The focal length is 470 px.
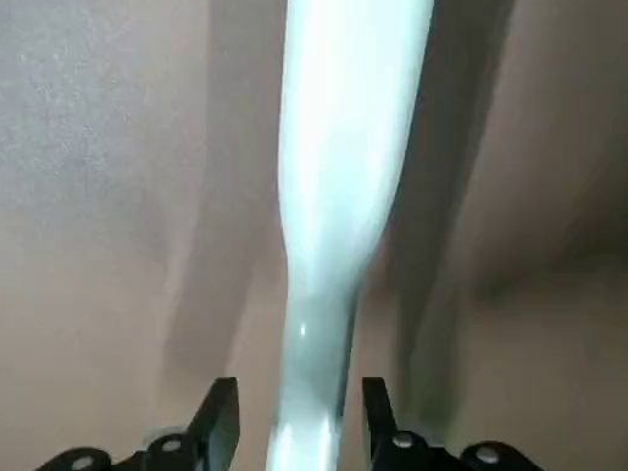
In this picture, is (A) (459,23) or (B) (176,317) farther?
(B) (176,317)

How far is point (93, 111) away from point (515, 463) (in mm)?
191

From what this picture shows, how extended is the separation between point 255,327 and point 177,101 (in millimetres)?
107

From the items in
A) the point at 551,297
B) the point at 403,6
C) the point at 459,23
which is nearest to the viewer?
the point at 403,6

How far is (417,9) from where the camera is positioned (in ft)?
0.411

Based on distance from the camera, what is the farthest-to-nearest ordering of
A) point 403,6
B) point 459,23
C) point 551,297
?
point 551,297 → point 459,23 → point 403,6

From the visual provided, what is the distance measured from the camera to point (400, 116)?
133 mm

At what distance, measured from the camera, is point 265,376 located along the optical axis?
9.23 inches

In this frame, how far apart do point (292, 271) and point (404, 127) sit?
5.5 centimetres

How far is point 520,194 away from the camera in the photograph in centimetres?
19.2

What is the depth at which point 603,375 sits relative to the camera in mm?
220

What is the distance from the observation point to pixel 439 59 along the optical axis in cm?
17.7

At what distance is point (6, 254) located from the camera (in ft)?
0.726

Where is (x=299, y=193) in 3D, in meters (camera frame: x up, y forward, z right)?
(0.012, 0.139, -0.004)

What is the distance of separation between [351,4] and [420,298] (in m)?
0.132

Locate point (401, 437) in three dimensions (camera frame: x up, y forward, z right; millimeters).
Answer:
(-46, 108, 20)

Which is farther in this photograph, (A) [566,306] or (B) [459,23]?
(A) [566,306]

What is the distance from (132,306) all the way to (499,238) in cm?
17.1

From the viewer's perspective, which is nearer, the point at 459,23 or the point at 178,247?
the point at 459,23

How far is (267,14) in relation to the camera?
17.6 cm

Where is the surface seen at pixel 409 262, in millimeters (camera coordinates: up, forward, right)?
(-12, 207, 42)

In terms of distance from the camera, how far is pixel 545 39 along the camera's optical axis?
0.561 ft
